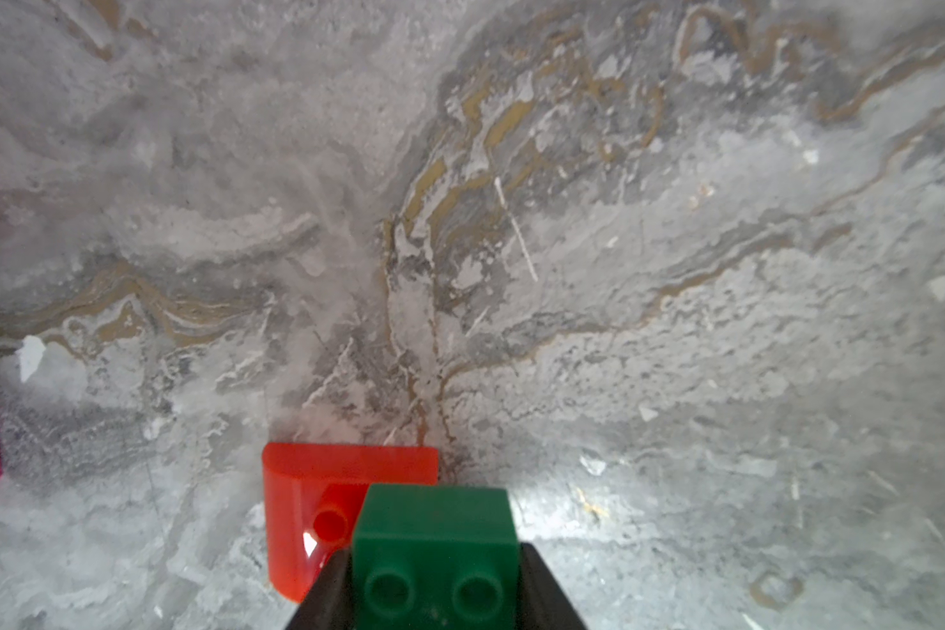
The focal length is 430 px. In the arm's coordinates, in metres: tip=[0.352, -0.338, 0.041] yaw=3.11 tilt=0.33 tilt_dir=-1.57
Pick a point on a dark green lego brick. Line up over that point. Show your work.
Dark green lego brick: pixel (436, 546)
Going straight down, the gripper lands at: (433, 565)
Offset right in the image ≈ 0.001 m
Offset up in the image ≈ 0.013 m
Image right, in the arm's axes = (cos(yaw), sin(yaw)) = (cos(3.11), sin(3.11)) = (-1.000, 0.032)
Image up, in the arm's axes = (-sin(yaw), cos(yaw)) = (-0.032, -1.000)
Move = offset right × image right + offset up × image up = 0.001 × (-1.000, 0.032) + 0.013 × (-0.032, -1.000) = (-0.001, -0.013) m
Goal = tip + move = (0.352, -0.338) + (-0.001, -0.013) = (0.351, -0.351) m
Distance to move = √((-0.001)² + (-0.013)²) = 0.013 m
Already lined up (within 0.02 m)? 0.013 < 0.02, so yes
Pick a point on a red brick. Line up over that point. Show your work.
Red brick: pixel (295, 511)
Going straight down, the gripper lands at: (433, 565)
Offset right in the image ≈ -0.033 m
Offset up in the image ≈ 0.006 m
Image right, in the arm's axes = (cos(yaw), sin(yaw)) = (cos(3.11), sin(3.11)) = (-1.000, 0.032)
Image up, in the arm's axes = (-sin(yaw), cos(yaw)) = (-0.032, -1.000)
Move = offset right × image right + offset up × image up = -0.033 × (-1.000, 0.032) + 0.006 × (-0.032, -1.000) = (0.033, -0.007) m
Goal = tip + move = (0.352, -0.338) + (0.033, -0.007) = (0.385, -0.345) m
Distance to move = √(0.033² + (-0.007)²) = 0.034 m
Already lined up (within 0.02 m)? 0.034 ≥ 0.02, so no
